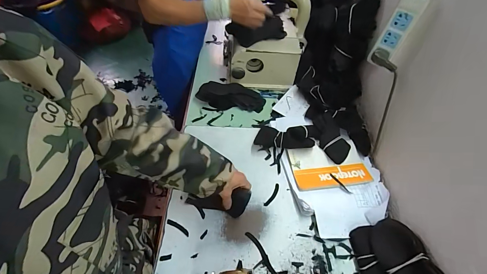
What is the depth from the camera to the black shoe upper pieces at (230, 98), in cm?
81.0
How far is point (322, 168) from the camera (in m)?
0.652
